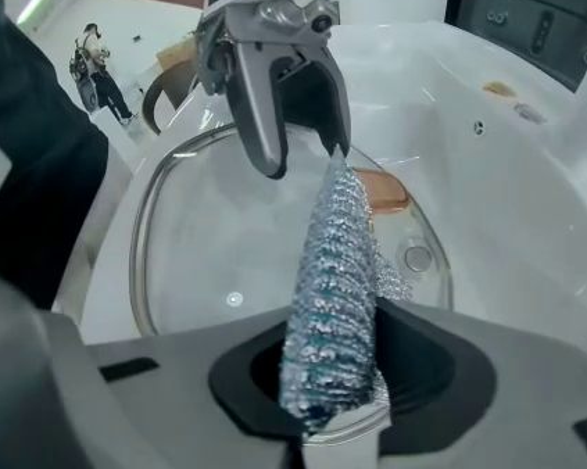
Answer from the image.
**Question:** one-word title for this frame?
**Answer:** Scrubbing

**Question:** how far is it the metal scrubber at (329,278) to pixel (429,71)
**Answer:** 35.7 centimeters

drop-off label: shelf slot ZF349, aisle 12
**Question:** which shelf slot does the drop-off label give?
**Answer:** ZF349

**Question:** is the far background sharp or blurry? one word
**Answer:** Blurry

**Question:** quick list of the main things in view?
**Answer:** gripper, silvery scrubber, glass lid, white basin, person

